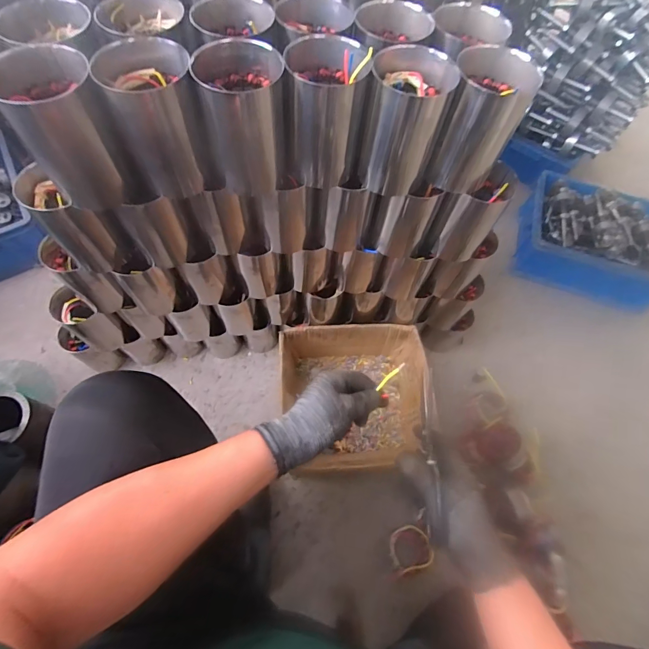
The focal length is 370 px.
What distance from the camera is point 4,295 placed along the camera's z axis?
3.049 feet

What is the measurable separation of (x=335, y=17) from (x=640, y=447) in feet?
3.38

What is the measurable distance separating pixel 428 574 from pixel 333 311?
546 mm

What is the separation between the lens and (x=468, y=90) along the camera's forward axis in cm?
39.1

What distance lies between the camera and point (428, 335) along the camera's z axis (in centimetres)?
90.2

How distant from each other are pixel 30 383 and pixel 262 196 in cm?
74.2

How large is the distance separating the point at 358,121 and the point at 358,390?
1.033 feet

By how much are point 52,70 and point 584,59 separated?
111.9 cm

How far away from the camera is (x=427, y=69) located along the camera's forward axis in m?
0.41

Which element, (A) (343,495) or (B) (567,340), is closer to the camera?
(A) (343,495)

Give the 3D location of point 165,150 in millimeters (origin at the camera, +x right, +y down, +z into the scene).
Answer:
(-179, -196, 414)

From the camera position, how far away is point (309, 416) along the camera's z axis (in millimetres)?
404

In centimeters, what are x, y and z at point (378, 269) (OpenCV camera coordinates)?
(9.9, -10.1, 67.9)

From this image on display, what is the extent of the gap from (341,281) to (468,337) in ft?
1.43

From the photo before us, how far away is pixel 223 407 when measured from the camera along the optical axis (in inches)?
33.27

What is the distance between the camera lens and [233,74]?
15.99 inches

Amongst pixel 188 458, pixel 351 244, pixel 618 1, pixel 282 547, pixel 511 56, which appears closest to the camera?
pixel 188 458

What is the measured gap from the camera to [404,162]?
1.473 ft

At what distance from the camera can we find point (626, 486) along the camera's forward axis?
2.723ft

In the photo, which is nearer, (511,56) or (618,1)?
(511,56)

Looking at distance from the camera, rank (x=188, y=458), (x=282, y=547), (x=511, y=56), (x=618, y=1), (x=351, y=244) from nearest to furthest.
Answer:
1. (x=188, y=458)
2. (x=511, y=56)
3. (x=351, y=244)
4. (x=282, y=547)
5. (x=618, y=1)

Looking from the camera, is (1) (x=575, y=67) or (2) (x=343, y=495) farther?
(1) (x=575, y=67)

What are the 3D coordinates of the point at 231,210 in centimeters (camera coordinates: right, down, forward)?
(-13.4, -16.3, 52.6)
